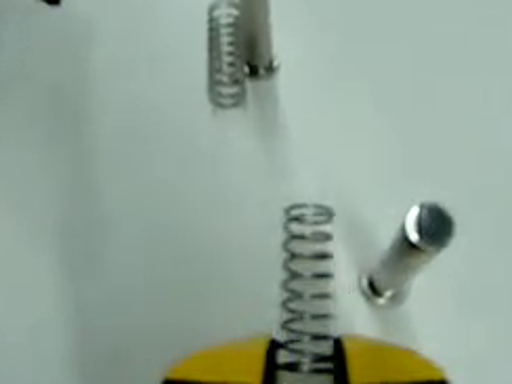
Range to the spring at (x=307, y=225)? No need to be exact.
15 centimetres
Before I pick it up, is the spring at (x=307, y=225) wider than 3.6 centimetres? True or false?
False
